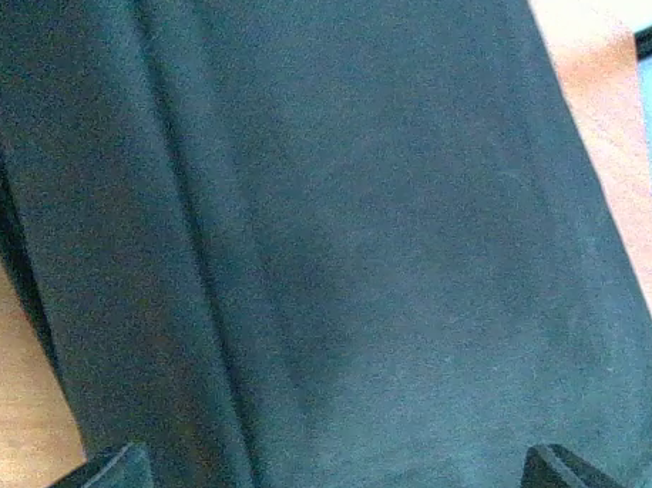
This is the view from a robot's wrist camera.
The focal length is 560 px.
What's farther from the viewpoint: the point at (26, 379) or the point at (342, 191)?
the point at (26, 379)
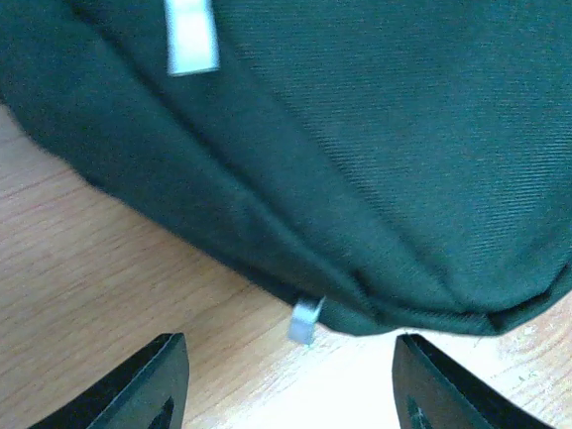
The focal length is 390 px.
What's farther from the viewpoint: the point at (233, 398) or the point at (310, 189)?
the point at (233, 398)
